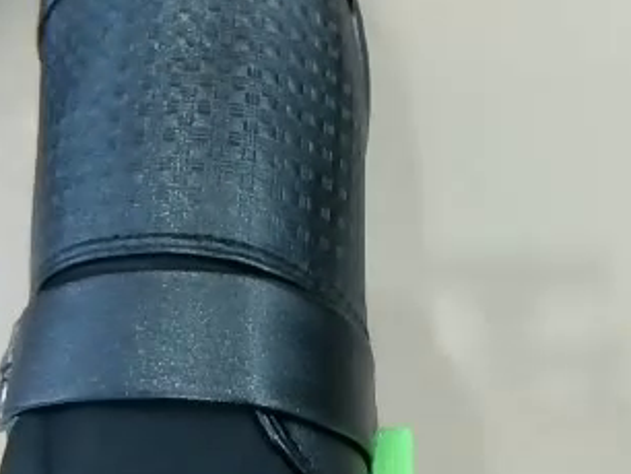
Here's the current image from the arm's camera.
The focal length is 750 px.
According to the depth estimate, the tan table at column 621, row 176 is 30 cm from the camera.
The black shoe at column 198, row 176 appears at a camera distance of 12 cm.
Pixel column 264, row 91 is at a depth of 12 cm.
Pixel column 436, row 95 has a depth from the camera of 31 cm.
